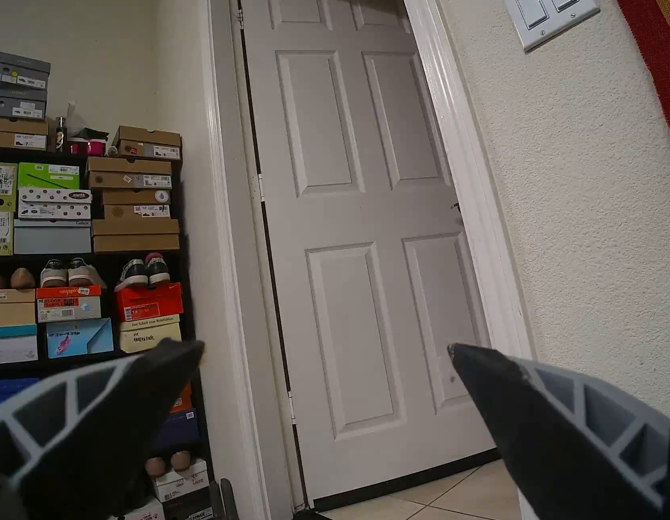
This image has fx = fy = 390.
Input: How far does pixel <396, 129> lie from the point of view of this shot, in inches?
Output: about 57.0 in
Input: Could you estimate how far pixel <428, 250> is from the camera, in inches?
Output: about 54.0 in
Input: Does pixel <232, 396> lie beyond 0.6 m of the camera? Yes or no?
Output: yes
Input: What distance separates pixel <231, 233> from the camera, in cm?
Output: about 122.7 cm
